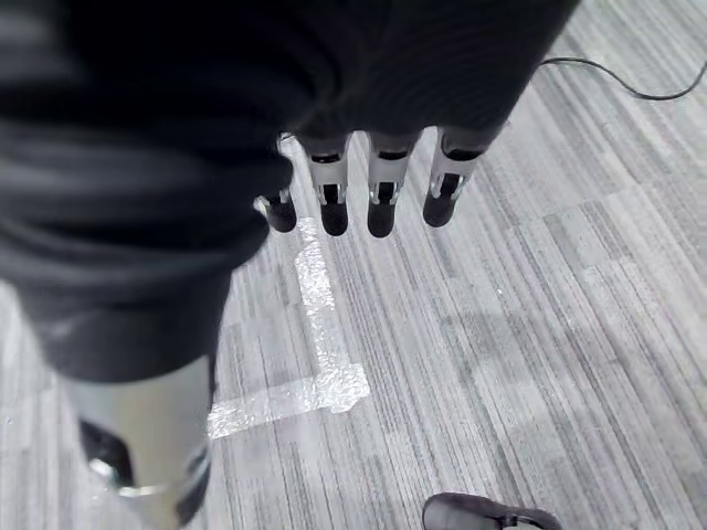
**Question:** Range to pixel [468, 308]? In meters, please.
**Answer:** 0.611 m

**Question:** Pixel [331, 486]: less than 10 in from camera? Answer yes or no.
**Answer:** No

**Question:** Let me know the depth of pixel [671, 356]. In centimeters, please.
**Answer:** 53.9 cm

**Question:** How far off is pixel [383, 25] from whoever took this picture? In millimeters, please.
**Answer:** 64 mm

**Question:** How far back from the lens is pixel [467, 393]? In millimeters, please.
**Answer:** 571 mm

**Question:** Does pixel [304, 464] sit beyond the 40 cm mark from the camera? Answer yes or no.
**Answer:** Yes

